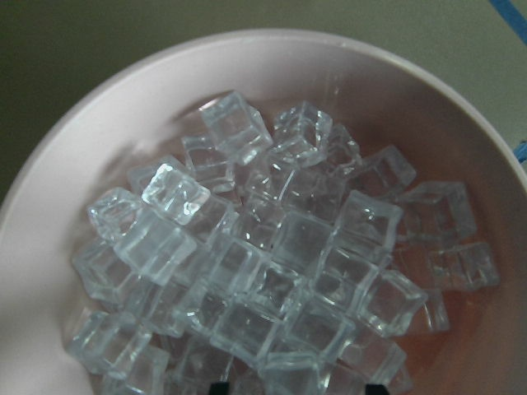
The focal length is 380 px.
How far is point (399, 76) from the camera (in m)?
0.135
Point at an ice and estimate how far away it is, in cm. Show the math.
Pixel: (239, 132)
Endpoints: (221, 98), (252, 159)
Size in the image = √((252 − 221)² + (159 − 98)²) = 68 px
Physical size ≈ 3.0 cm
Distance from the camera = focal length × physical size ÷ size in the image = 380 × 3.0 ÷ 68 = 16.8 cm
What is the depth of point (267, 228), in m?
0.168
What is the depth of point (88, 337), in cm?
16.5
